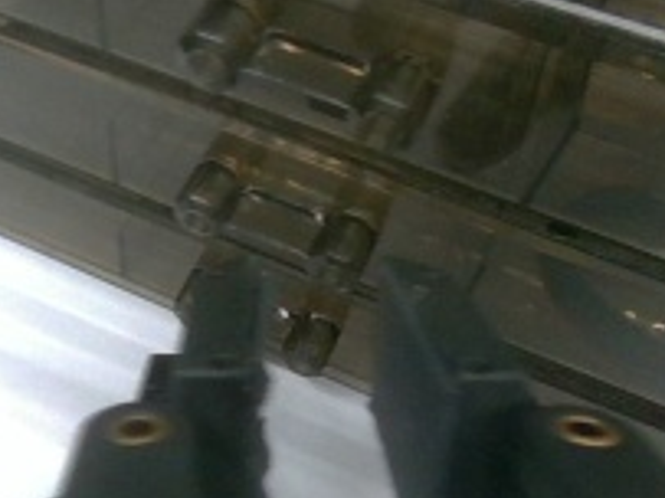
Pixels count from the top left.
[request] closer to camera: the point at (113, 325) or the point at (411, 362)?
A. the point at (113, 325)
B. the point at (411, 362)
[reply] B.
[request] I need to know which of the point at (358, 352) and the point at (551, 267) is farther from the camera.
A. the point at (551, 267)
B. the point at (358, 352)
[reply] B.
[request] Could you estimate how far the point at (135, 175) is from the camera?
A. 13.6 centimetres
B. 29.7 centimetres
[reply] A.
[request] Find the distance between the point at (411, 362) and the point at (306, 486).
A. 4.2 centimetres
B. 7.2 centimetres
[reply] B.
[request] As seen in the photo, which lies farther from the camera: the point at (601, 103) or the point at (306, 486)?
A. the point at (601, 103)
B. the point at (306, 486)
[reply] B.
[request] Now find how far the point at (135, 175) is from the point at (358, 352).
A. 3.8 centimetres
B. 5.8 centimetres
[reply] B.
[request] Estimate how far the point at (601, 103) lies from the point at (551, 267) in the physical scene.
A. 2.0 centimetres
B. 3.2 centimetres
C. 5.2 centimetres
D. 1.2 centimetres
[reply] B.
